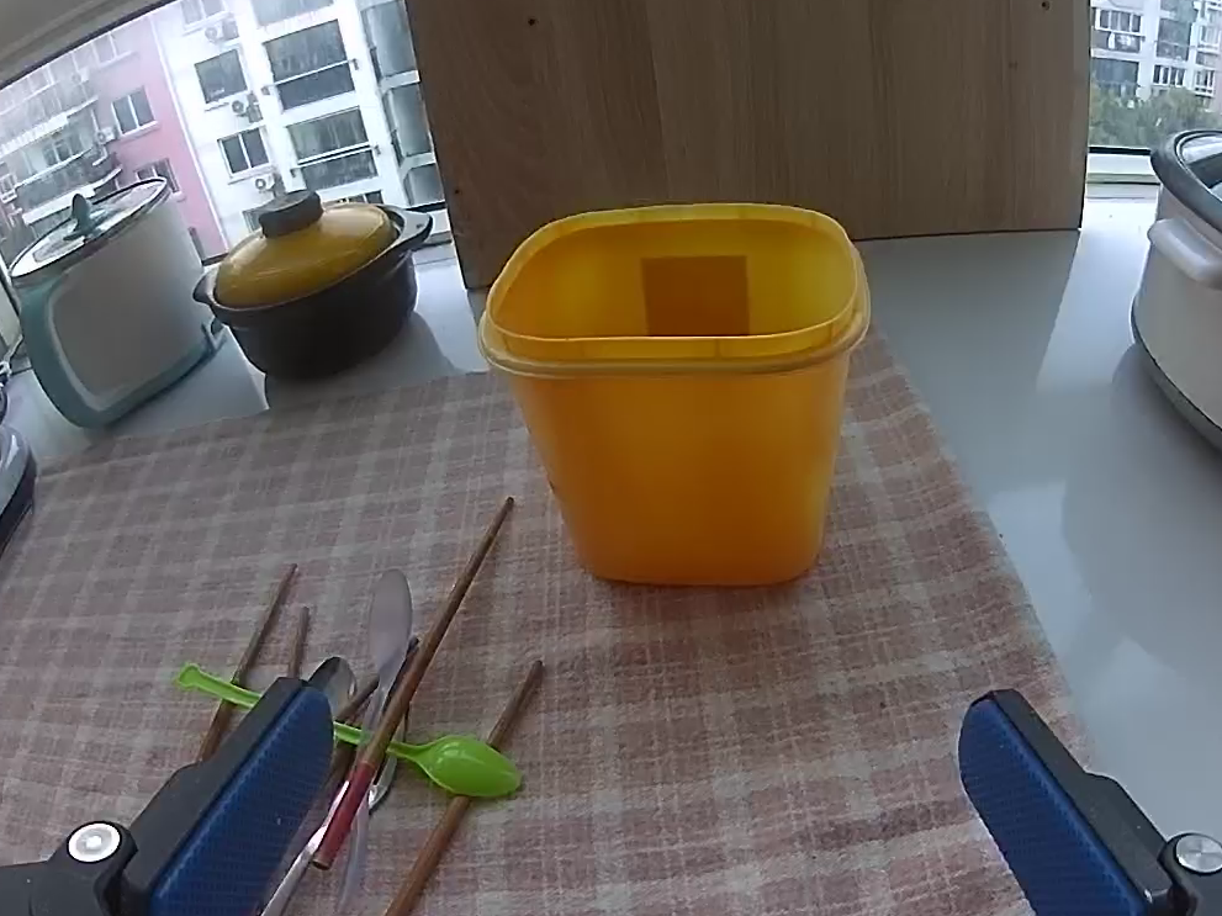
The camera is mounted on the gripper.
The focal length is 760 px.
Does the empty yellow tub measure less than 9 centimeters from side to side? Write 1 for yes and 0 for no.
0

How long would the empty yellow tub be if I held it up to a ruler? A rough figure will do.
18 centimeters.

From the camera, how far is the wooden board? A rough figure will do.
50 centimeters.

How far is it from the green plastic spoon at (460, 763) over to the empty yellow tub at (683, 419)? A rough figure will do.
16 centimeters.

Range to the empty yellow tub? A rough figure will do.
28 centimeters.

